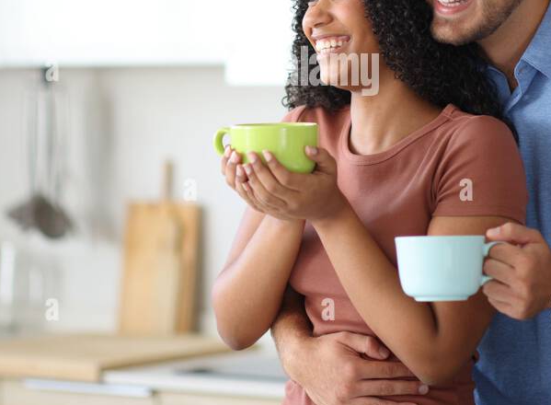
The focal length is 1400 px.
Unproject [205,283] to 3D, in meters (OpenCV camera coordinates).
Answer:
(-0.18, 0.20, 3.54)

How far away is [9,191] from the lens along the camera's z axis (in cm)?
386

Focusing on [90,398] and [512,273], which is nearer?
[512,273]

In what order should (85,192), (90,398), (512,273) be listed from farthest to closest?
(85,192) → (90,398) → (512,273)

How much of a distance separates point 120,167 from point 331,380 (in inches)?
96.3

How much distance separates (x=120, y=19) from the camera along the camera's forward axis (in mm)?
3199

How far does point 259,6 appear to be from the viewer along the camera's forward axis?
3018mm

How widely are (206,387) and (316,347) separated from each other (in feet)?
5.28

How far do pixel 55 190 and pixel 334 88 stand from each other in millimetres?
2393

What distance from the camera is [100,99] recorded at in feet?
12.1

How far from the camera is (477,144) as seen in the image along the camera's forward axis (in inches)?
50.4

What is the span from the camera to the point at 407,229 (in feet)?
4.24

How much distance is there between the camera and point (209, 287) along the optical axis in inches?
138

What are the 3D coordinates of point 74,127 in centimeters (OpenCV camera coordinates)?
(-53, -20, 372)

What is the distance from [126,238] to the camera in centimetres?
360

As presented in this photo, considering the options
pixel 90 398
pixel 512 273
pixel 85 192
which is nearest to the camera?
pixel 512 273

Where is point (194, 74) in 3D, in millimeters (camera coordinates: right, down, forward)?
(-207, -328, 3569)

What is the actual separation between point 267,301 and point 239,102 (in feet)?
7.17

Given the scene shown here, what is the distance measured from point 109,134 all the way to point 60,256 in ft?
1.19

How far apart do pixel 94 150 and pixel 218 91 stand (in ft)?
1.32

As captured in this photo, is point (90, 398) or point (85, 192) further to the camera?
point (85, 192)

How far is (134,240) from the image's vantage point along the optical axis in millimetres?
3578

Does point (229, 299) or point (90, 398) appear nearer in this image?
point (229, 299)
